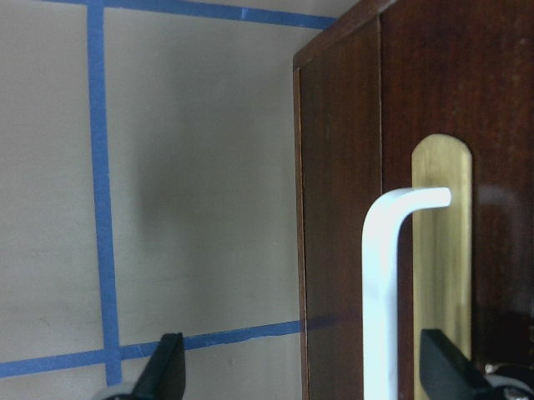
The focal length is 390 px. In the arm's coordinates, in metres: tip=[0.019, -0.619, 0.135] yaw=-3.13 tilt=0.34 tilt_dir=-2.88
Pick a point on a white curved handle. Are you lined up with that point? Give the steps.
White curved handle: pixel (380, 292)
Spot straight below the gripper: (227, 273)
Error right in the picture ≈ 0.023 m
Error up in the picture ≈ 0.024 m, after correcting for the viewing angle (in raw pixels, the point is below the landing spot)
Picture right, in the arm's axes = (cos(yaw), sin(yaw)) = (cos(-3.13), sin(-3.13)) = (-1.000, -0.012)
Picture up, in the arm's axes = (-sin(yaw), cos(yaw)) = (0.012, -1.000)
Move = error right × picture right + error up × picture up = 0.023 × (-1.000, -0.012) + 0.024 × (0.012, -1.000) = (-0.023, -0.024) m
New position = tip + move = (0.019, -0.619) + (-0.023, -0.024) = (-0.004, -0.643) m
Distance to move = √((-0.023)² + (-0.024)²) = 0.033 m
Lined up (within 0.02 m)? 0.033 ≥ 0.02, so no
